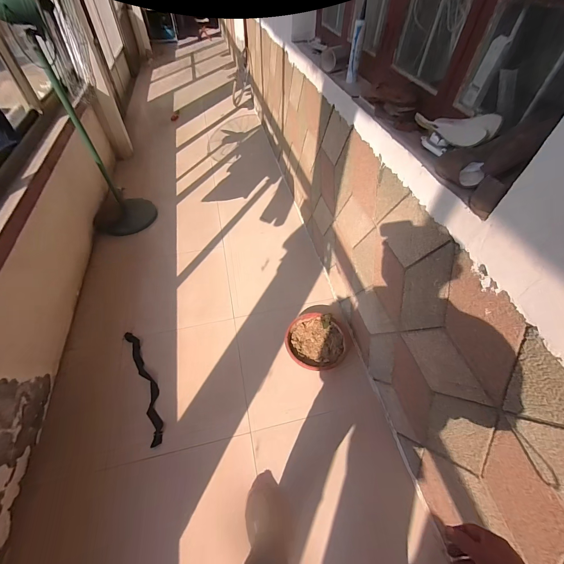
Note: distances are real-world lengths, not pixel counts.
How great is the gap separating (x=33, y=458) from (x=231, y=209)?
1.776m

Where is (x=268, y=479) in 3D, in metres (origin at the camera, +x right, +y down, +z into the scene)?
(-0.055, 0.792, 1.131)

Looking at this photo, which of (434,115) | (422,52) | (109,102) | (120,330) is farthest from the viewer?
(109,102)

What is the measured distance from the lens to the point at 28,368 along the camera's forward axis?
1200 mm

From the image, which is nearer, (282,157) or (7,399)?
(7,399)

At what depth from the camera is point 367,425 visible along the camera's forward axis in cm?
123.5

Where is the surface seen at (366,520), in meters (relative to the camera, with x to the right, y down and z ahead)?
(0.316, 0.888, 1.054)

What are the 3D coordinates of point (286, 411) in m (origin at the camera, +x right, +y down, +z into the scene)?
(0.022, 0.582, 1.273)

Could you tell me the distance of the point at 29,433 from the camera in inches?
45.36

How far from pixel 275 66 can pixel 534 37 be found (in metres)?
1.835

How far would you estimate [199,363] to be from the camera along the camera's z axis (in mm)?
1433

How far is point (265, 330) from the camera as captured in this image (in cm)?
158.9

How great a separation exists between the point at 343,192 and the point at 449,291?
2.459 feet

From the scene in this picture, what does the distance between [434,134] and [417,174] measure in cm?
12.5

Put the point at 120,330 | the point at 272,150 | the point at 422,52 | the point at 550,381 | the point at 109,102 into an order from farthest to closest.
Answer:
the point at 272,150 > the point at 109,102 > the point at 120,330 > the point at 422,52 > the point at 550,381

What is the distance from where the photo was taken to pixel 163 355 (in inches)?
57.56

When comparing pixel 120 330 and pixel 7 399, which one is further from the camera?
pixel 120 330

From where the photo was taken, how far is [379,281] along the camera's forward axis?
1147mm

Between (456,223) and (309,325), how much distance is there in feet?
2.891

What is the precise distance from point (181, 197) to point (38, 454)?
5.872 feet

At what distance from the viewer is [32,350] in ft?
4.057

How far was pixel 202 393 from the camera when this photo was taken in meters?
1.347

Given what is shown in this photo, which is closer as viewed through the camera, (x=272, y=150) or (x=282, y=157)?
(x=282, y=157)
